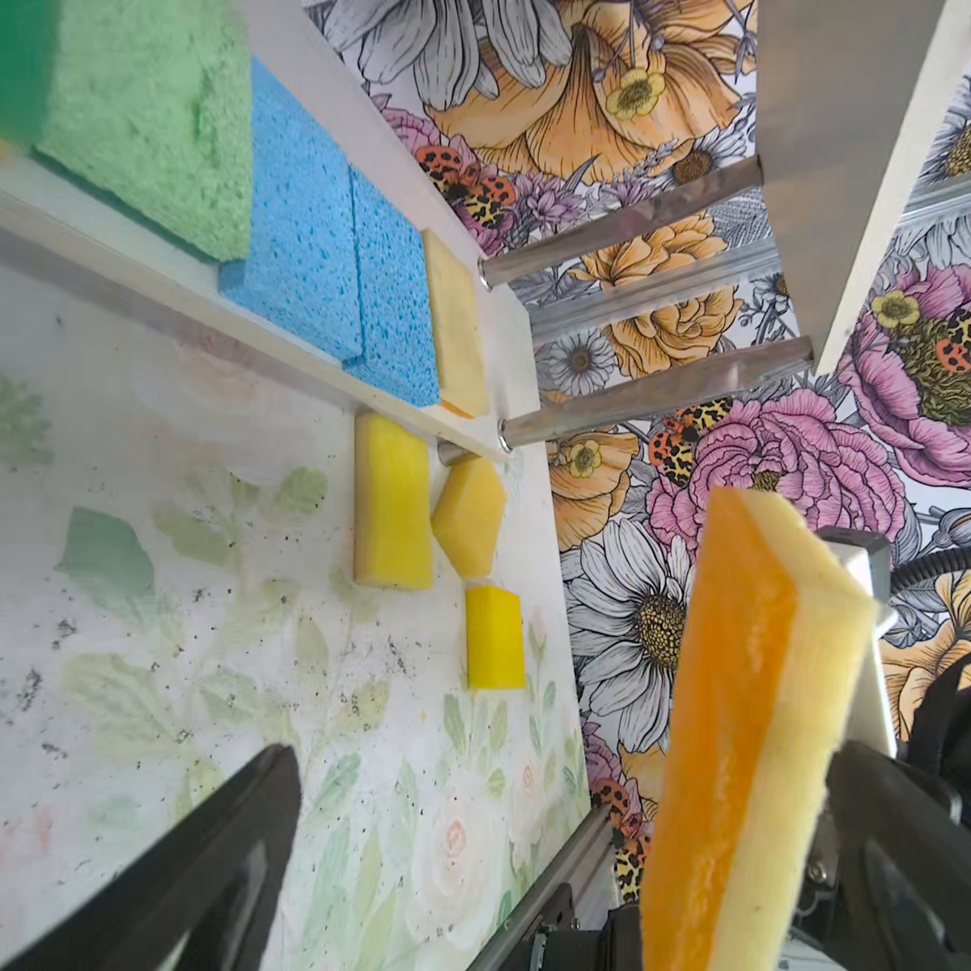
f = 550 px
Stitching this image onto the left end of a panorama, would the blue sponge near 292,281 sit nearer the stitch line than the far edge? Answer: no
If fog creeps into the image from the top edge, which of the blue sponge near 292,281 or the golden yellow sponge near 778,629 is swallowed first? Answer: the blue sponge
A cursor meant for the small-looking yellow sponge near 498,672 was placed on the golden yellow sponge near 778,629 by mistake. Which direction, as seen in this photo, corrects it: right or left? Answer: left
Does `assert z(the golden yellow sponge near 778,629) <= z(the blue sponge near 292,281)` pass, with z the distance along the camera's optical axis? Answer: yes
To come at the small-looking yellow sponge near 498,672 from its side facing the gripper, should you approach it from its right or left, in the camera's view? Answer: right
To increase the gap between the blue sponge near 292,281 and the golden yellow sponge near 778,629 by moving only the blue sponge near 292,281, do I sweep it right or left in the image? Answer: left
